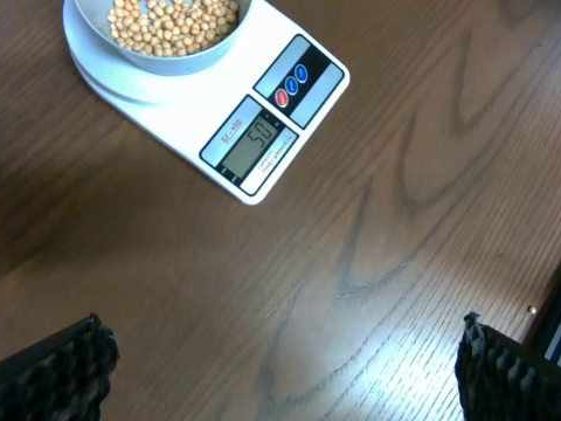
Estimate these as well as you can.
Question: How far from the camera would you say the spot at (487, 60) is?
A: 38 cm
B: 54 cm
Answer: A

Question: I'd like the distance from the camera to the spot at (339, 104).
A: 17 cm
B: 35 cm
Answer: B

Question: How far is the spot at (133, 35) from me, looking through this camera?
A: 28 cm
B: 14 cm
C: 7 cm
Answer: A

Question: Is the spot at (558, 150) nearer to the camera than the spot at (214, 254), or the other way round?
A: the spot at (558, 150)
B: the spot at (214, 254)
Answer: B

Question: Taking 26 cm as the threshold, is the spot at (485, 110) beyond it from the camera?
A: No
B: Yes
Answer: B

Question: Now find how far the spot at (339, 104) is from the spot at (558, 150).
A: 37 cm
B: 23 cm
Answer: B

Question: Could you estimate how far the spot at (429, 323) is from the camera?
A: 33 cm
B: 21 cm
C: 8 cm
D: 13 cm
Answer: A

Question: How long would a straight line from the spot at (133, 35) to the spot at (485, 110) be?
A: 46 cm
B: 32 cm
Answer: B

